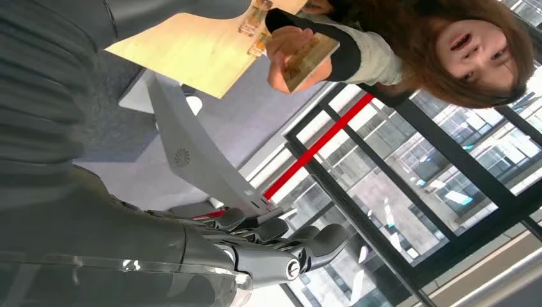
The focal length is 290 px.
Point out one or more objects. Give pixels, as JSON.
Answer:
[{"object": "card", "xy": [310, 57]}, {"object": "table", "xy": [199, 54]}]

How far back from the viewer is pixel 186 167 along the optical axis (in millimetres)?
1607
